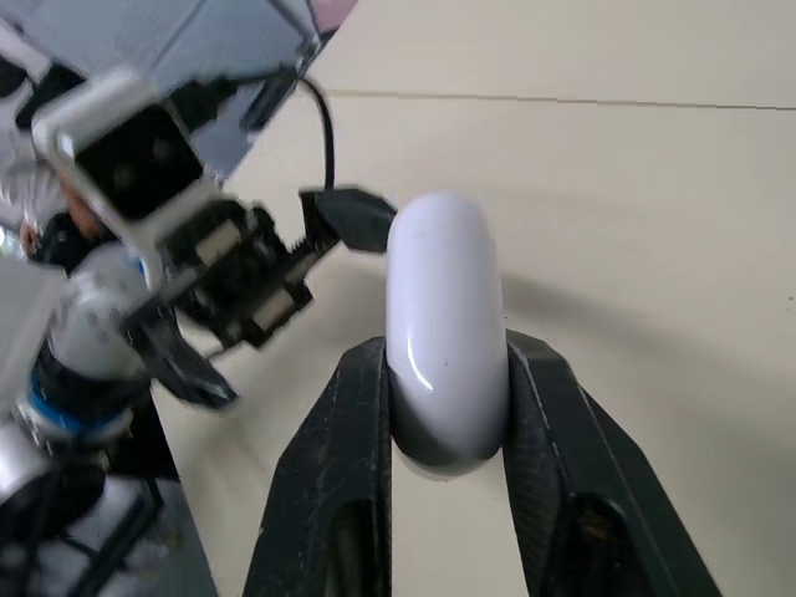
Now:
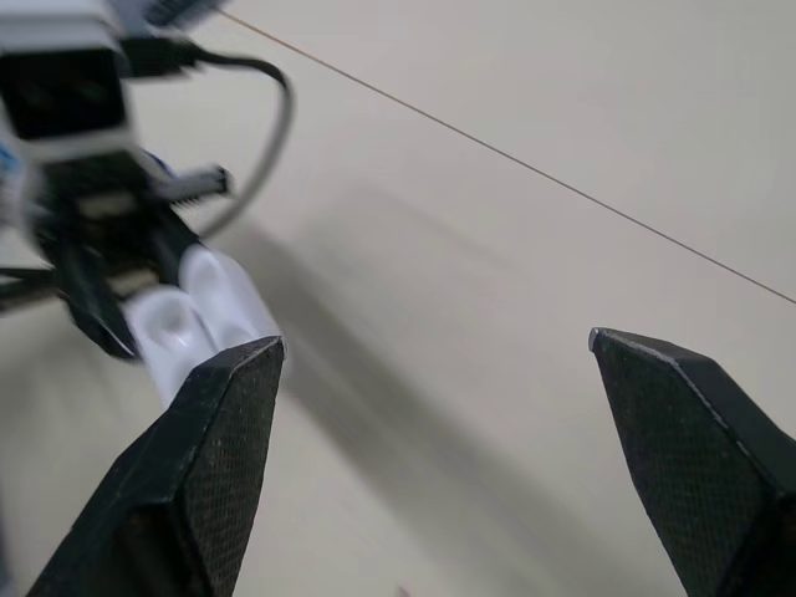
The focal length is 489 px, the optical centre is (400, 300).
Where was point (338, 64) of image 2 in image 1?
[420, 85]
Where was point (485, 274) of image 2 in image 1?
[636, 224]
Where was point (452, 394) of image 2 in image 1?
[636, 363]
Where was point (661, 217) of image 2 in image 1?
out of view
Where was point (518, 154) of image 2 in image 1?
[634, 92]
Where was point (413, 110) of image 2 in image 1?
[505, 96]
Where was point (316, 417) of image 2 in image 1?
hidden
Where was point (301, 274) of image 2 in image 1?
hidden
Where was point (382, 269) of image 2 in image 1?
[516, 255]
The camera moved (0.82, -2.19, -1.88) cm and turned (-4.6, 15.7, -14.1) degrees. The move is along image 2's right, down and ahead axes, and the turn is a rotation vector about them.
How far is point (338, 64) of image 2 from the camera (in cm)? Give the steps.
Match in image 1: (420, 85)
Lens distortion: small
Corrected for the turn = (420, 85) rotated by (4.6, -15.7, 14.1) degrees = (344, 29)
Parallax in y = 29 − 64 = -35 px
Pixels from centre = 29 − 300 = -271 px
Depth = (focal length × move down − pixels from centre × move ahead) ÷ parallax = (489 × (-2.19) − (-271) × (-1.88)) ÷ (-35) = (-1070.91 − 509.48) ÷ (-35) = -1580.39 ÷ (-35) = 45.2 cm
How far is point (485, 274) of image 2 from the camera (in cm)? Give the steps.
Match in image 1: (636, 224)
Lens distortion: small
Corrected for the turn = (636, 224) rotated by (4.6, -15.7, 14.1) degrees = (504, 232)
Parallax in y = 232 − 274 = -42 px
Pixels from centre = 232 − 300 = -68 px
Depth = (focal length × move down − pixels from centre × move ahead) ÷ parallax = (489 × (-2.19) − (-68) × (-1.88)) ÷ (-42) = (-1070.91 − 127.84) ÷ (-42) = -1198.75 ÷ (-42) = 28.5 cm
